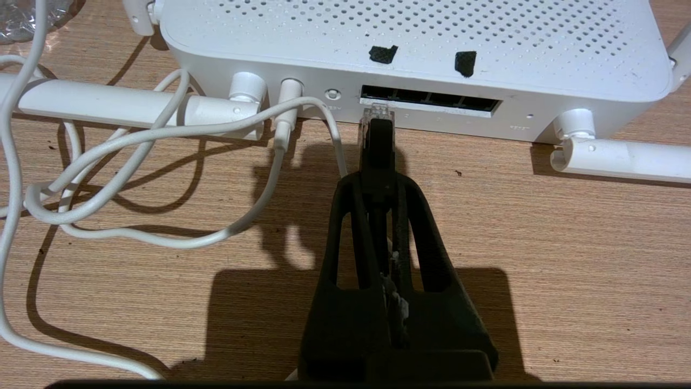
### Who's closer to the camera, the spot at pixel [151, 53] or the router at [410, 32]? Use a full sentence.
Between the spot at pixel [151, 53] and the router at [410, 32], the one that comes first in depth is the router at [410, 32].

### Need the camera-distance difference: the spot at pixel [71, 25] minus the spot at pixel [23, 275]. Use a full sentence.
Subtracting the depth of the spot at pixel [23, 275] from that of the spot at pixel [71, 25] gives 4.3 cm.

### Please tell me whether the desk at [567, 243] or the spot at pixel [203, 318] is farther from the camera. Use a full sentence.
Between the desk at [567, 243] and the spot at pixel [203, 318], the one lying at greater depth is the desk at [567, 243].

### What's the z-distance of the spot at pixel [619, 34] from the camera? Use a full sentence.
Relative to the camera, the spot at pixel [619, 34] sits at a depth of 14.6 cm.

### distance camera the spot at pixel [582, 323]
Use a full sentence.
The depth of the spot at pixel [582, 323] is 13.5 cm.

### How far is the spot at pixel [62, 110] from where the picture was taken? Use a full sentence.
The distance from the camera to the spot at pixel [62, 110] is 12.7 cm.

